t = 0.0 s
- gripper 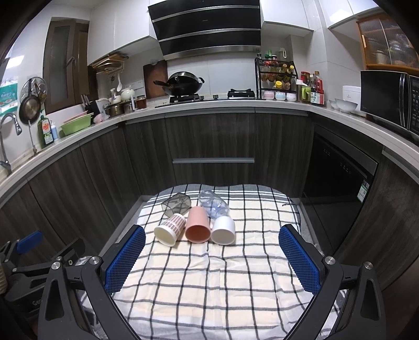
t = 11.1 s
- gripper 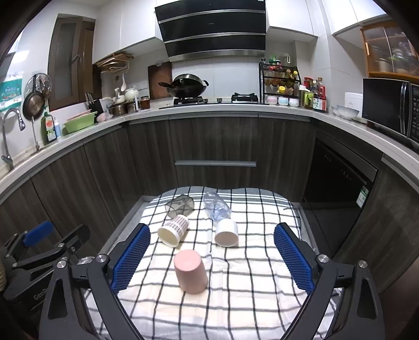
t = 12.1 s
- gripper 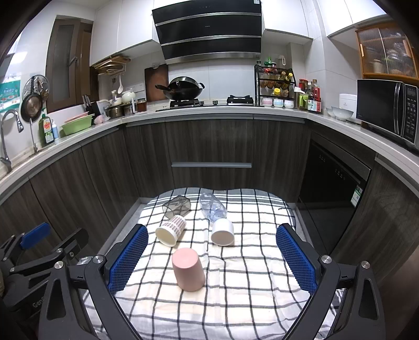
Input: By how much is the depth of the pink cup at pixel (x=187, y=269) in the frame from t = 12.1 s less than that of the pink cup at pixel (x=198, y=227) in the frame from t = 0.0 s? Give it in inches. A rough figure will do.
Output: 7in
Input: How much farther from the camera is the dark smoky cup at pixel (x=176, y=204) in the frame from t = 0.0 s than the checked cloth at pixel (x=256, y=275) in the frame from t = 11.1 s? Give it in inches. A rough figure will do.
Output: 8in
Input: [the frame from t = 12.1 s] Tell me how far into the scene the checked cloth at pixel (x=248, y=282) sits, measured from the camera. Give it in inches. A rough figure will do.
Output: approximately 13in
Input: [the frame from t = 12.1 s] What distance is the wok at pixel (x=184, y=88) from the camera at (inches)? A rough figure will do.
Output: approximately 42in
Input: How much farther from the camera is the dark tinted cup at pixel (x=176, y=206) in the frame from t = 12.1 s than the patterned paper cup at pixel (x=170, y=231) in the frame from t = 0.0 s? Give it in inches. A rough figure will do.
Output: 6in
